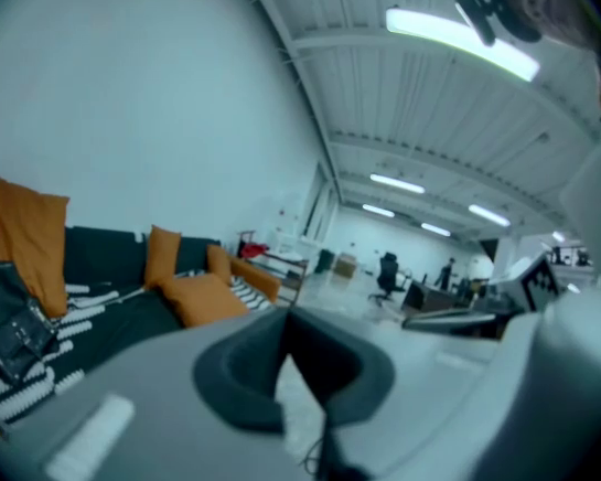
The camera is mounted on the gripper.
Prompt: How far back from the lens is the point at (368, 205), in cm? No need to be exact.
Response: Approximately 524 centimetres.

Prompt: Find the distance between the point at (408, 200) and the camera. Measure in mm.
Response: Approximately 4549 millimetres.

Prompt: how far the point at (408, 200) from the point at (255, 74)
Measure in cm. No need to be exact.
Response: Approximately 511 centimetres.

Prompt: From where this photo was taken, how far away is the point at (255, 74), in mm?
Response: Approximately 1020 millimetres.

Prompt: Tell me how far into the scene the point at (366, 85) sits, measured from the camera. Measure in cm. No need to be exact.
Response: Approximately 146 centimetres.

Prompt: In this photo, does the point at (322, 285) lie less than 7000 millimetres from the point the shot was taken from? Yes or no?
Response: Yes.

